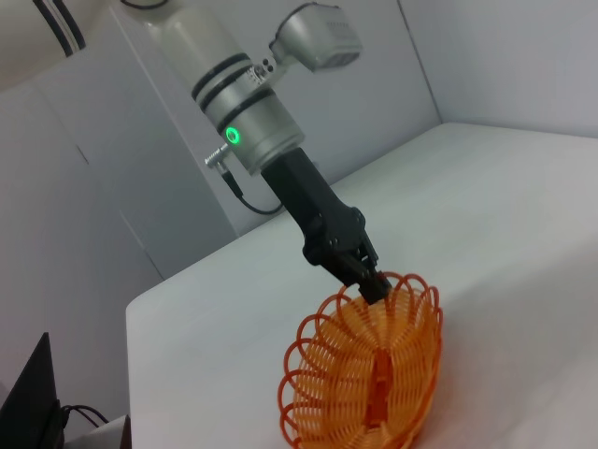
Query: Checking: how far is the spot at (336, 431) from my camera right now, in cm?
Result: About 40.7 cm.
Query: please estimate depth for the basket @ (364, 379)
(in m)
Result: About 0.434 m.
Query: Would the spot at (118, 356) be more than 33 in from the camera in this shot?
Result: Yep.
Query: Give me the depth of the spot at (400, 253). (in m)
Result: About 0.609 m.
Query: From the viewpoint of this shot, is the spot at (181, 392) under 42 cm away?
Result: Nope.
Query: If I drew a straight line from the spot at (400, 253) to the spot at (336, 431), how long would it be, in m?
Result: About 0.247 m.
